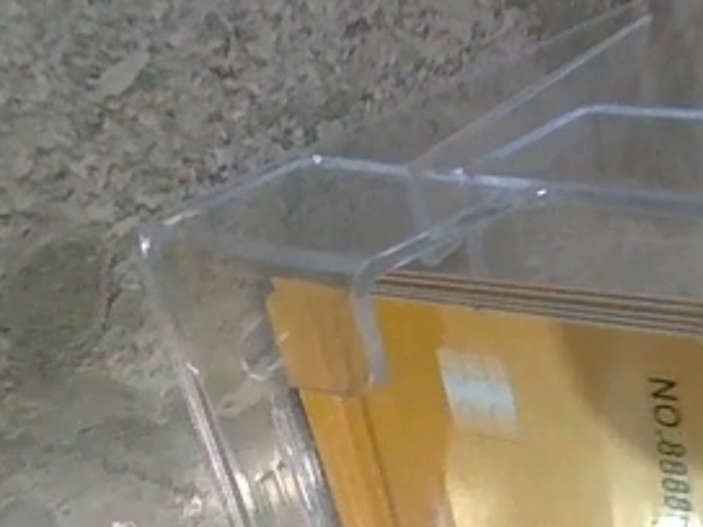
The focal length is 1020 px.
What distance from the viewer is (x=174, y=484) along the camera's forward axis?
120 mm

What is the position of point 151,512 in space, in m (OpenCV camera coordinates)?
(-0.022, 0.028, 0.119)

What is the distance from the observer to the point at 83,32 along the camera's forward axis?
0.103 meters

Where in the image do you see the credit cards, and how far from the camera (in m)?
(554, 445), 0.103 m

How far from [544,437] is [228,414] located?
1.53 inches

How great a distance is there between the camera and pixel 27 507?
4.34 inches

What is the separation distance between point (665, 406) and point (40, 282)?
0.062 meters

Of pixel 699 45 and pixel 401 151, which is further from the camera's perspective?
pixel 699 45

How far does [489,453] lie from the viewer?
0.357 ft

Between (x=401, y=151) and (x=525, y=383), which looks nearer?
(x=525, y=383)

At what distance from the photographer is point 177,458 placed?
0.393 ft

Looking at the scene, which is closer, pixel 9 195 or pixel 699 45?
pixel 9 195

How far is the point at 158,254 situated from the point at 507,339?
0.039 m

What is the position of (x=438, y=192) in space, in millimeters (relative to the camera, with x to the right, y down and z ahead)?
(12, -9, 134)

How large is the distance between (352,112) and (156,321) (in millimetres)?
34

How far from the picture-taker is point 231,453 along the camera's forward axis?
124 mm

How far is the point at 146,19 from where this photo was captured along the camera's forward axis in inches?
4.19

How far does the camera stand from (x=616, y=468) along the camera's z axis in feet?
0.327
